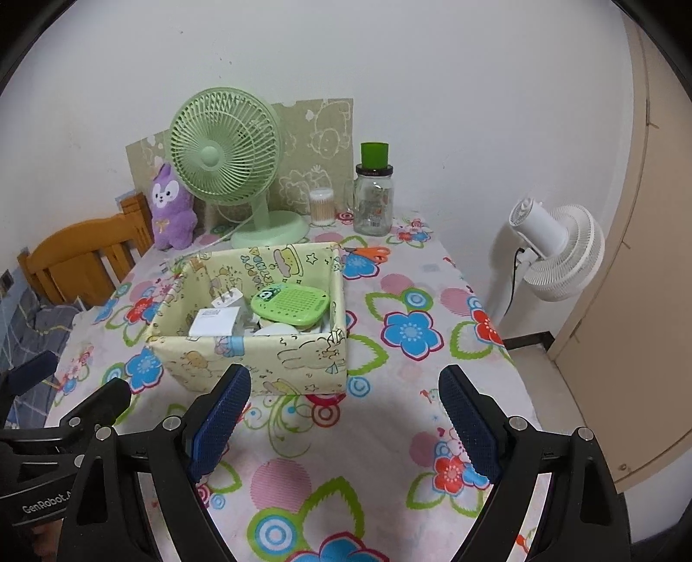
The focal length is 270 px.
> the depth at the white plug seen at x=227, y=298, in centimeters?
31.8 centimeters.
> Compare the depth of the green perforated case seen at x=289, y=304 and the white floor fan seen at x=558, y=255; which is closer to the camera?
The green perforated case.
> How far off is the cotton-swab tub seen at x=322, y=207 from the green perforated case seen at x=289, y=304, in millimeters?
323 millimeters.
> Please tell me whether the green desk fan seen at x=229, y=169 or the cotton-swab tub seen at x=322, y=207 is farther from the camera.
The cotton-swab tub.
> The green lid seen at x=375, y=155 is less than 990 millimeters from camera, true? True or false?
True.
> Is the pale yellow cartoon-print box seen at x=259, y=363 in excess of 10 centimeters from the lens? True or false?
True.
